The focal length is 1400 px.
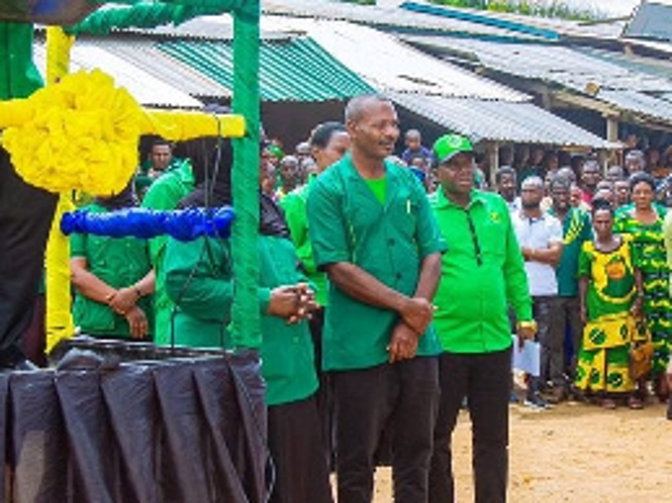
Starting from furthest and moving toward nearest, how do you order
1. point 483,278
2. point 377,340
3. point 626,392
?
point 626,392, point 483,278, point 377,340

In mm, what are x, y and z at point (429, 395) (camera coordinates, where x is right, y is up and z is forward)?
(405, -622, 6031)

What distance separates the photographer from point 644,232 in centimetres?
1161

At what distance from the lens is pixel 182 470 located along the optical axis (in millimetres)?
4238

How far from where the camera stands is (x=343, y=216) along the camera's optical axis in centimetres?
587

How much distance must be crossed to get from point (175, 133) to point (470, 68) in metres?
19.3

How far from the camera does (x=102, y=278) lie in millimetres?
6840

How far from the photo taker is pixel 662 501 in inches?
304

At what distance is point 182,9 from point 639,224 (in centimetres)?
772

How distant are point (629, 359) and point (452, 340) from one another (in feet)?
16.7

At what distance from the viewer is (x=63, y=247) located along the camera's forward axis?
535cm

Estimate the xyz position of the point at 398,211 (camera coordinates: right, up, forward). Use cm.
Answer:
(27, 17, 597)

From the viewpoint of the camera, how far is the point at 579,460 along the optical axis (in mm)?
9193

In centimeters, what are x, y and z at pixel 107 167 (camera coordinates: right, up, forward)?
(-64, 24, 400)

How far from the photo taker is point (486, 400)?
6.98m

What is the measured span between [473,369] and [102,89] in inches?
133

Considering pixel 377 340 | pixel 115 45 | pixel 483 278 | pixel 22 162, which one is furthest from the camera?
pixel 115 45

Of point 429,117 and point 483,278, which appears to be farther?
point 429,117

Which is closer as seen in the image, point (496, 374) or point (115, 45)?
point (496, 374)

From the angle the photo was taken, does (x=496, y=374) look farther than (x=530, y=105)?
No

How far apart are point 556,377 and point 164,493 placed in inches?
329

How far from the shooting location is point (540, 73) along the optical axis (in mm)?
22970

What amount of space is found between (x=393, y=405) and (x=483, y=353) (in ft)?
3.51
